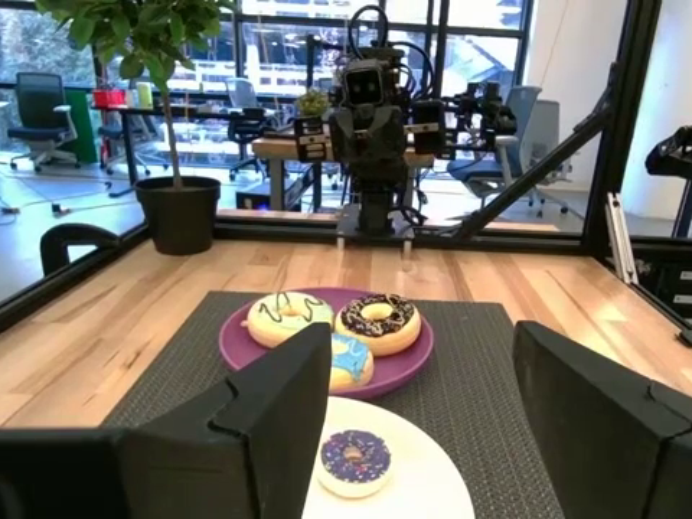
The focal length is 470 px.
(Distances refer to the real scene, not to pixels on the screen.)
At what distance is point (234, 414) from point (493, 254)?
0.724 m

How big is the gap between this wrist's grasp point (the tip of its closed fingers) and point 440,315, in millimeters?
439

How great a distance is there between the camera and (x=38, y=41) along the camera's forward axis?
4222 mm

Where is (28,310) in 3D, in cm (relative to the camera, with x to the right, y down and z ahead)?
(-33.7, 5.5, 52.1)

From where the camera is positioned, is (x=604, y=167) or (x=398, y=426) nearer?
(x=398, y=426)

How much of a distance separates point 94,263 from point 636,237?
837 millimetres

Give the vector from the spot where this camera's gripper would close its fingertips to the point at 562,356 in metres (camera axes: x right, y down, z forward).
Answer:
(0.020, -0.003, -0.028)

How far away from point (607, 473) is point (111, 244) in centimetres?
71.6

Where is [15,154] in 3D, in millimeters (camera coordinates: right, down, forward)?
(-3008, -952, 4496)

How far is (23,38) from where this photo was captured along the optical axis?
165.41 inches

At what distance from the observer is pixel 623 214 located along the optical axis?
0.698m

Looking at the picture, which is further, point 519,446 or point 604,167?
point 604,167

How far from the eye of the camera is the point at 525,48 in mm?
3688

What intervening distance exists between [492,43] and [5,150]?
4.370 m

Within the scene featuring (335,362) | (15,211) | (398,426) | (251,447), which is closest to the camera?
(251,447)

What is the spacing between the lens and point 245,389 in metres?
0.072

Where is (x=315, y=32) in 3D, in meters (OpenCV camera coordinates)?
(-0.235, -1.778, 3.694)

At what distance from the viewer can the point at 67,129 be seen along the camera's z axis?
4.370 m

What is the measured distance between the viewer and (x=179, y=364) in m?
0.436

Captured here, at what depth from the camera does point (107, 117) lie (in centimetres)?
435.5

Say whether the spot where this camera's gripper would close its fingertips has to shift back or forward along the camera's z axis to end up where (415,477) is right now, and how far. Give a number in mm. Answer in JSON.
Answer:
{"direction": "forward", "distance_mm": 188}

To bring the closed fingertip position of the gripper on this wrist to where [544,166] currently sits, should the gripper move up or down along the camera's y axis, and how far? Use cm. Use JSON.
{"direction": "up", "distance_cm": 16.4}

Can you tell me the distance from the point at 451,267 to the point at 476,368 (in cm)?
27.4

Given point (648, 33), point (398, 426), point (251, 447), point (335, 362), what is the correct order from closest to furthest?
1. point (251, 447)
2. point (398, 426)
3. point (335, 362)
4. point (648, 33)

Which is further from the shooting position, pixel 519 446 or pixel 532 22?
pixel 532 22

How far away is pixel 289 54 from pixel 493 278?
3.558 meters

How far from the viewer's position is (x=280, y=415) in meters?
0.073
